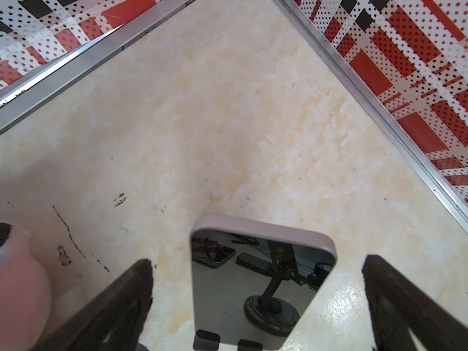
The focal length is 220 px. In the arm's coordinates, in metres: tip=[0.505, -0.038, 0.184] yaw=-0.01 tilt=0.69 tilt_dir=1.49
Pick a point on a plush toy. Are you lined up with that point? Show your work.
Plush toy: pixel (3, 287)
Where the gripper would land if lowered straight down: (254, 267)
Error right in the image ≈ -0.192 m
Error up in the image ≈ -0.030 m
Image right, in the arm's axes = (cos(yaw), sin(yaw)) = (cos(-0.01), sin(-0.01)) = (1.000, -0.010)
Image up, in the arm's axes = (-sin(yaw), cos(yaw)) = (0.010, 1.000)
Move = error right × image right + error up × image up = -0.192 × (1.000, -0.010) + (-0.030) × (0.010, 1.000) = (-0.192, -0.028) m
Goal = tip + move = (0.505, -0.038) + (-0.192, -0.028) = (0.313, -0.066) m
Length of the move = √((-0.192)² + (-0.028)²) = 0.194 m
Lined up (within 0.02 m)? 0.194 ≥ 0.02, so no
